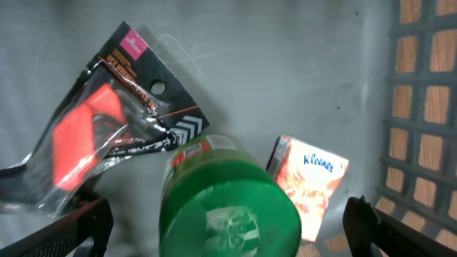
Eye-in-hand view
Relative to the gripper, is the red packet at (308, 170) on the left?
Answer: No.
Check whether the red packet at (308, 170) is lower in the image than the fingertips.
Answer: No.
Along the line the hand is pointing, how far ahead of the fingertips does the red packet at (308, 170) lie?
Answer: 0.068 m.
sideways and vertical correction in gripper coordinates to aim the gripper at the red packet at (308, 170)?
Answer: 0.059 m to the right / 0.029 m down.
